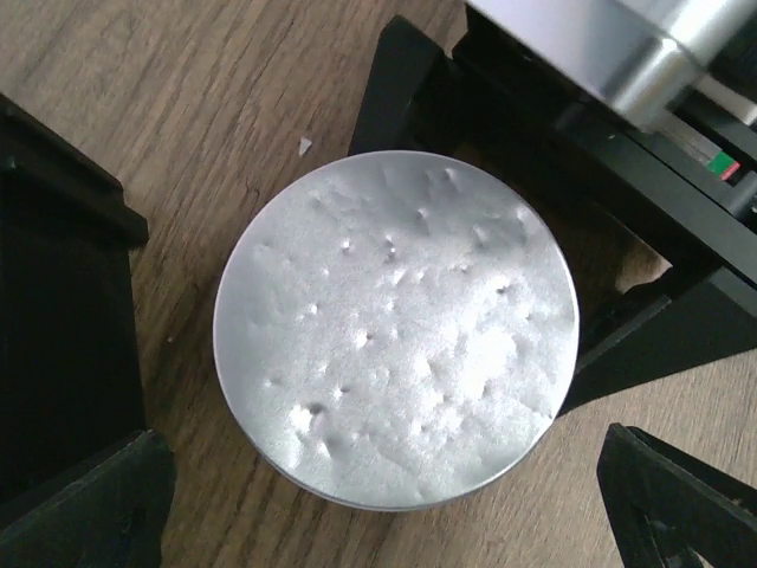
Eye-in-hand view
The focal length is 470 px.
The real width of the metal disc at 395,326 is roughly 8.2 cm.
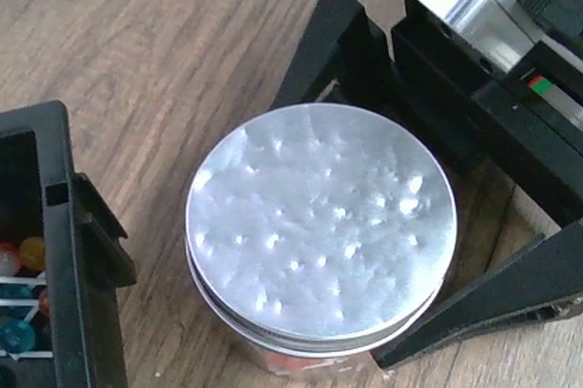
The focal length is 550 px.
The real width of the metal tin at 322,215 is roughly 7.8 cm.
